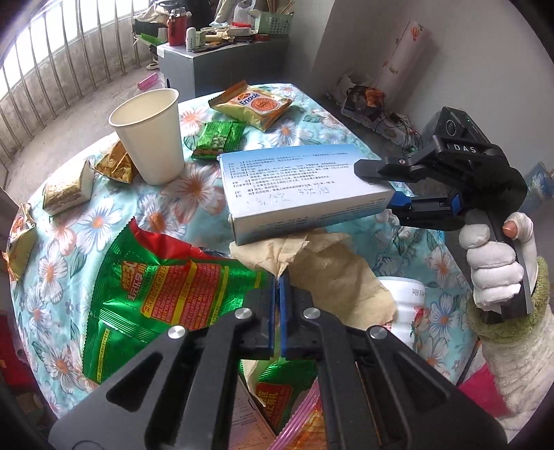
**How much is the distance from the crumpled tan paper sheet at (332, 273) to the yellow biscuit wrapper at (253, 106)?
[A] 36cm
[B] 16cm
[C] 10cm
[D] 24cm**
[D]

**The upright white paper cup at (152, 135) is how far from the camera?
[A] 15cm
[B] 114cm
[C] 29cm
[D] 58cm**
[A]

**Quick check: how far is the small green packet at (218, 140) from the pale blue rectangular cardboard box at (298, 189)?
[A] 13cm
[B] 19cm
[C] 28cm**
[A]

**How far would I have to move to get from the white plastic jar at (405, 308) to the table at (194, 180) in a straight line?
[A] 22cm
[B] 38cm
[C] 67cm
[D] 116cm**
[A]

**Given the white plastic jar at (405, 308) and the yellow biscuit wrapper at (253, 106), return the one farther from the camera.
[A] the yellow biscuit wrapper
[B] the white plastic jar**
[A]

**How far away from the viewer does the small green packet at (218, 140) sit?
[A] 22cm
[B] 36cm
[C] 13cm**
[A]

